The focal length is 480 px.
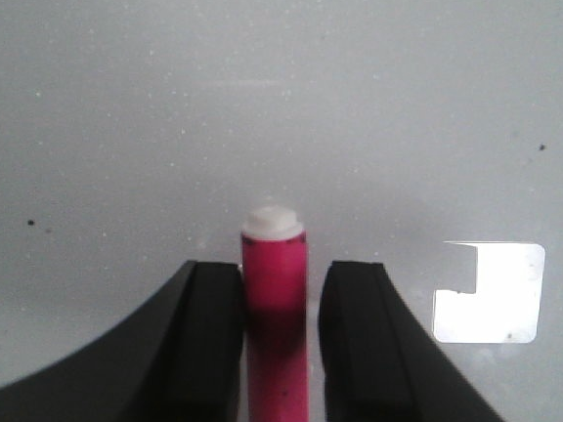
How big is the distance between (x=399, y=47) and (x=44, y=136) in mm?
91

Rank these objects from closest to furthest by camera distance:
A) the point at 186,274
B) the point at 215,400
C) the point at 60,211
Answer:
the point at 215,400 < the point at 186,274 < the point at 60,211

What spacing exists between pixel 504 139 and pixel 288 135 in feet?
0.178

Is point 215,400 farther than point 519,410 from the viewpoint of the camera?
No

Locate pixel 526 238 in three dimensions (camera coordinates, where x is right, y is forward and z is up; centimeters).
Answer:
(6.4, 12.5, -0.7)

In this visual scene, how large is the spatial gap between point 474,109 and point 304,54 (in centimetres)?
4.5

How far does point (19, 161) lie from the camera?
0.123m

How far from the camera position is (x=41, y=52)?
4.64 inches

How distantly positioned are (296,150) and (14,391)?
79mm

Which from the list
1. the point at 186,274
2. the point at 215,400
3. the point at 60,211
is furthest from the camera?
the point at 60,211

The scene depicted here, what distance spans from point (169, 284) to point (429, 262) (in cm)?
6.8

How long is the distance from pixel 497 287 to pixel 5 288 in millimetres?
130

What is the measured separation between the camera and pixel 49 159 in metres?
0.123

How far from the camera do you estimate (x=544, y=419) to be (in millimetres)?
135

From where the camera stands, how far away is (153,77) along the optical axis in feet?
0.389

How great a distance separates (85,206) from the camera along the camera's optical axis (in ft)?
0.411

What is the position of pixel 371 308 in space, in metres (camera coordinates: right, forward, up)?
(0.018, 0.096, -0.019)

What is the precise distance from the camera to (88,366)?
0.238 feet

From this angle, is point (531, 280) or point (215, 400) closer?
point (215, 400)

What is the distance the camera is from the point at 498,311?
0.129 meters

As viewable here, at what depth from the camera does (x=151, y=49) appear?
11.7 cm

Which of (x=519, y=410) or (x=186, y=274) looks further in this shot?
(x=519, y=410)

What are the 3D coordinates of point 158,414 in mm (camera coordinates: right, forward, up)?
(-18, 72, -30)
